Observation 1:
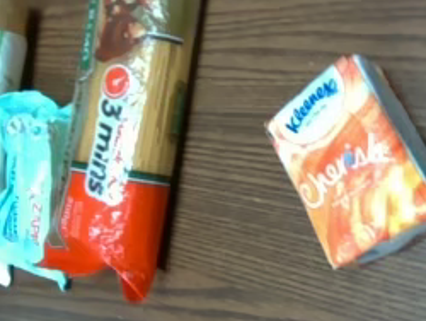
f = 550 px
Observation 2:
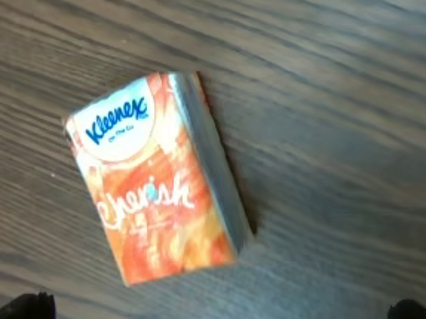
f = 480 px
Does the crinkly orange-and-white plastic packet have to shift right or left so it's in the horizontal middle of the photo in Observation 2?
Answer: right
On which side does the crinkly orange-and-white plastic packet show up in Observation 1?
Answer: right
